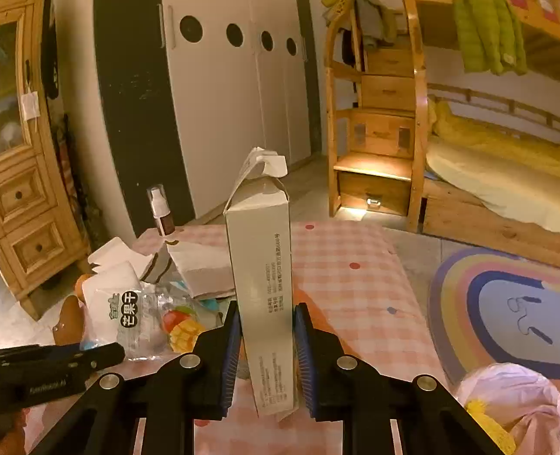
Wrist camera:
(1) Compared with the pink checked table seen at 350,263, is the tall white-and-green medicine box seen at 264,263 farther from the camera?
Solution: No
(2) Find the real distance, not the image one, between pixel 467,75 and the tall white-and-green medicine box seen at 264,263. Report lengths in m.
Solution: Approximately 2.771 metres
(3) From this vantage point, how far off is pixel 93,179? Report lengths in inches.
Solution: Approximately 43.2 inches
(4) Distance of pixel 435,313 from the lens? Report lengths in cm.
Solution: Approximately 76.4 centimetres
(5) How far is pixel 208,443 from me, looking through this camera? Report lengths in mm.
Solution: Approximately 149 millimetres
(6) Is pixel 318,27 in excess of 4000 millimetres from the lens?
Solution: No
